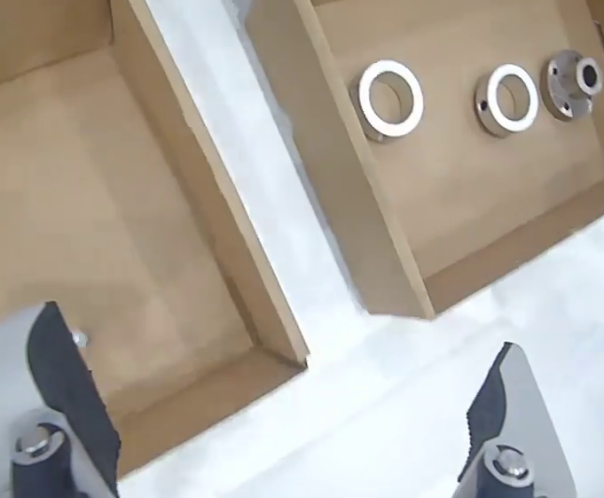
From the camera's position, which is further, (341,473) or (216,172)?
(341,473)

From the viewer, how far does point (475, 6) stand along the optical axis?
0.360 m

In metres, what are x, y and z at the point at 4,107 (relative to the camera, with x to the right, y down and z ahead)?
(-0.165, -0.079, 0.236)

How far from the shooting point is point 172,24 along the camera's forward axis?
0.277 metres

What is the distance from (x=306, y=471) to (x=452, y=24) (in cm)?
34.8

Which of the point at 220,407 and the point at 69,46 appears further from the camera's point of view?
the point at 69,46

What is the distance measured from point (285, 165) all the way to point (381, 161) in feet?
0.239

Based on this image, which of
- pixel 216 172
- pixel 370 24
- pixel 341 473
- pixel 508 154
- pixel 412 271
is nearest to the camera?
pixel 216 172

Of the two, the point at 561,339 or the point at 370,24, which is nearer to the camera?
the point at 370,24

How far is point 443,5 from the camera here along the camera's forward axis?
34.9cm

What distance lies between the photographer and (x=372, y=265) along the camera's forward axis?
0.882 feet

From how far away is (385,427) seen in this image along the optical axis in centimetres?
30.3

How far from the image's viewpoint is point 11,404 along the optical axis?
0.239ft

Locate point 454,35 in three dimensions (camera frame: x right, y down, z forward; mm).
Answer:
(114, -159, 350)

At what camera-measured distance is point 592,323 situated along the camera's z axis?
390 millimetres

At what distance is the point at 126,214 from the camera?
0.825 feet

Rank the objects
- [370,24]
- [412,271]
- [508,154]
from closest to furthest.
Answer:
[412,271] < [370,24] < [508,154]

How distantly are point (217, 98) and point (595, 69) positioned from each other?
305 mm

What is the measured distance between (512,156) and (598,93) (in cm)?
11.9

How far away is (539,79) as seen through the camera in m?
0.378

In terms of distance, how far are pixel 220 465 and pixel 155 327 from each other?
0.101 metres

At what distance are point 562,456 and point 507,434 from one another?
0.039 feet

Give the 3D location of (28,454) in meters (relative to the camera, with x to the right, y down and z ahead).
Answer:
(-0.047, 0.034, 0.064)
